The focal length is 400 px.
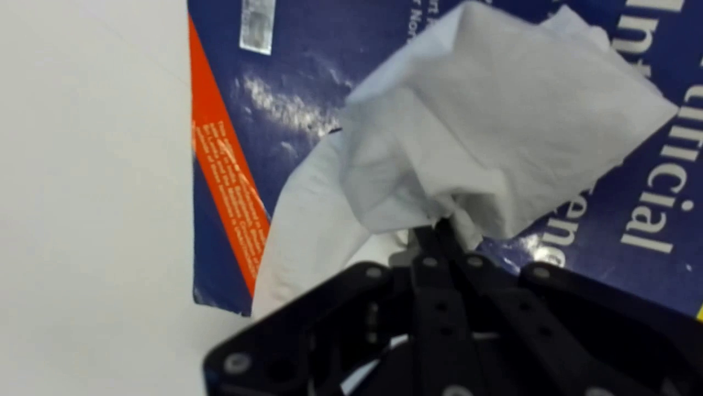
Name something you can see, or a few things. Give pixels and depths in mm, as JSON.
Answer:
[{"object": "book", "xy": [307, 66], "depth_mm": 161}, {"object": "crumpled white cloth", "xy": [506, 105], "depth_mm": 132}]

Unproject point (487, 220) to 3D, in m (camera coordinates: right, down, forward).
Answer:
(0.049, 0.008, 0.149)

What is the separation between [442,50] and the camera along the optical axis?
0.131 meters

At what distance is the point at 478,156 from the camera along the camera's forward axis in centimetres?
14.1

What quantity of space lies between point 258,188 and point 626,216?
0.153m

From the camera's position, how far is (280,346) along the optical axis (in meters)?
0.090

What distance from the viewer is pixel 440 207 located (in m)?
0.148

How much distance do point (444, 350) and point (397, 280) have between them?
46mm

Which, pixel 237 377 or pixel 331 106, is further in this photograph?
pixel 331 106

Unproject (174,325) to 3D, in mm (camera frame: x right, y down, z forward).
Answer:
(-135, 95, 303)

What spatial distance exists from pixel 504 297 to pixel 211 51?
147mm

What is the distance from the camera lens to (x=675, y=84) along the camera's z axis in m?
0.132

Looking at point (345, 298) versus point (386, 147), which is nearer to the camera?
point (345, 298)

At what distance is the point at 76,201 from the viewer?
0.921 feet

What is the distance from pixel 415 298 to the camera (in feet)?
0.332

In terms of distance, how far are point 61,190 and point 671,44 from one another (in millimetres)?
343

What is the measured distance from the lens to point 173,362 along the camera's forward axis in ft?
1.049
